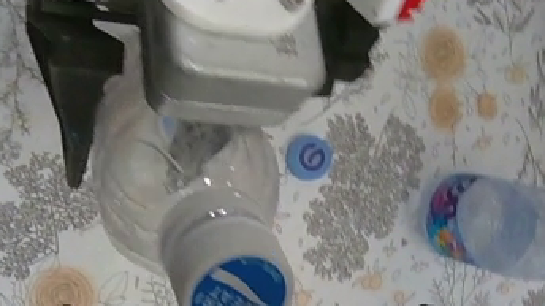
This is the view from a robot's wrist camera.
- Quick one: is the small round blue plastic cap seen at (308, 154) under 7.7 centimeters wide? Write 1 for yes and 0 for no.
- 1
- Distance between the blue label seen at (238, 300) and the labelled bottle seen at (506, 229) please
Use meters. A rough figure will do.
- Approximately 0.27 meters.
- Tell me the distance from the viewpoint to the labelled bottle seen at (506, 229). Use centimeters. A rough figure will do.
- Approximately 37 centimeters.
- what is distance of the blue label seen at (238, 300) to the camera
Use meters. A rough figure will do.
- Approximately 0.15 meters.
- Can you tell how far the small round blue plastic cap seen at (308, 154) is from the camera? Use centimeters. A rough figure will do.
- Approximately 43 centimeters.
